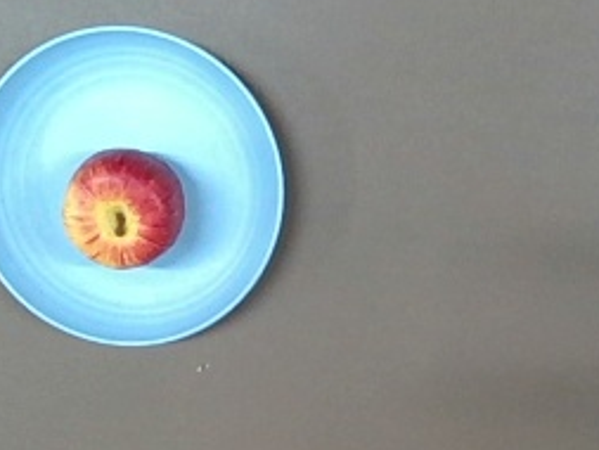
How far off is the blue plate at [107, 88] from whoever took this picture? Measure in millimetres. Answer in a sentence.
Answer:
The range from the camera to the blue plate at [107, 88] is 576 mm.
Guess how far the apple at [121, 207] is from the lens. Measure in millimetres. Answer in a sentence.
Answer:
The apple at [121, 207] has a depth from the camera of 533 mm.
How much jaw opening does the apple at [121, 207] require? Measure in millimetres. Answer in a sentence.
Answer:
In reality, the apple at [121, 207] is 68 mm wide.
